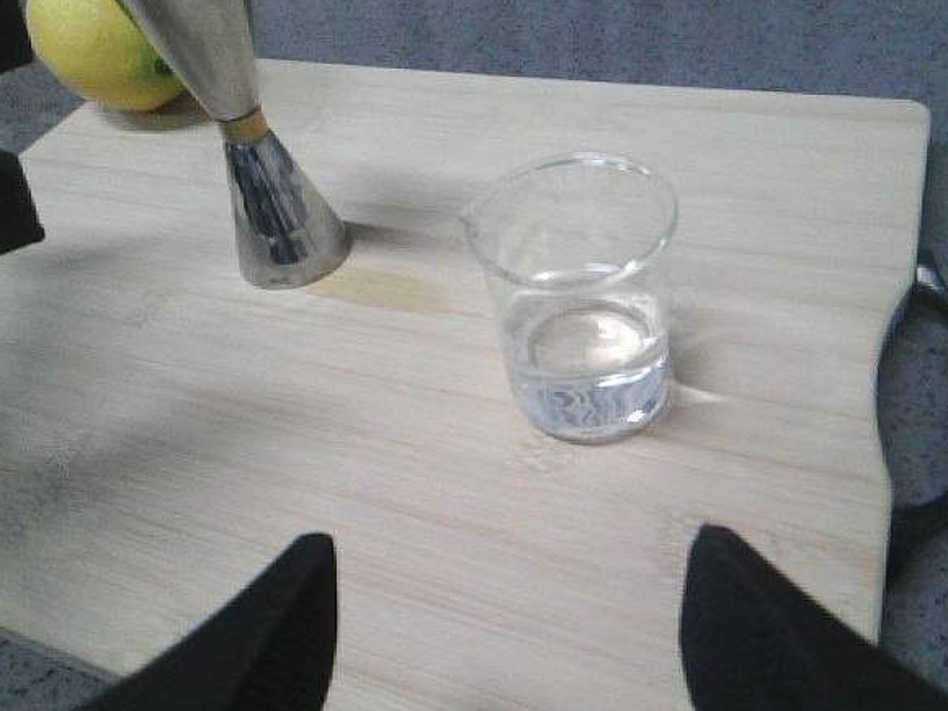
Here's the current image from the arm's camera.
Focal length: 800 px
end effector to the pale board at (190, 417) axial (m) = 0.122
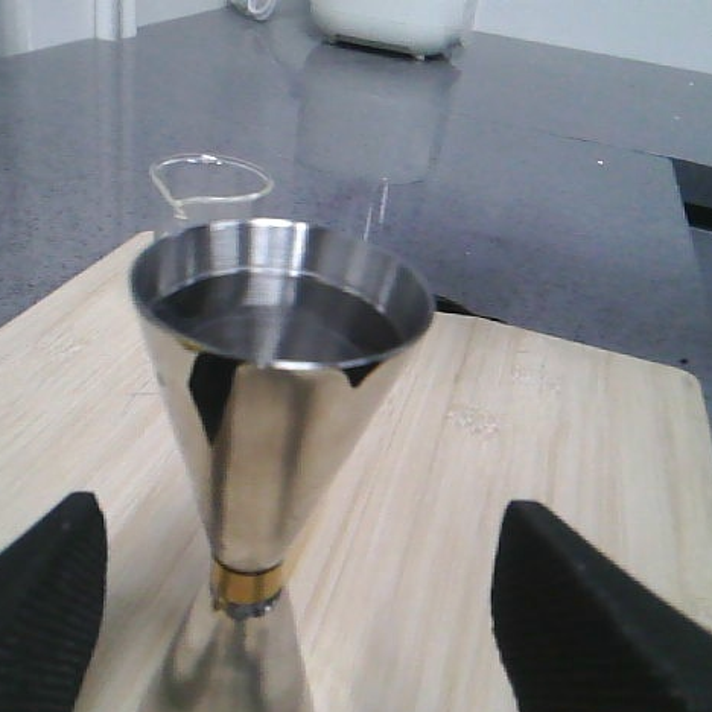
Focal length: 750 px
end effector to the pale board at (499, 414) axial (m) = 0.169
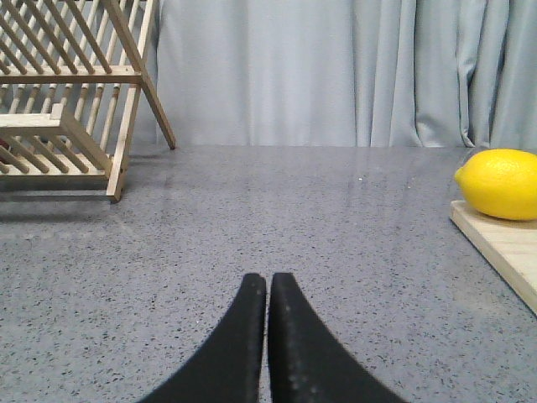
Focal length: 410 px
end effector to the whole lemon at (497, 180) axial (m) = 0.239
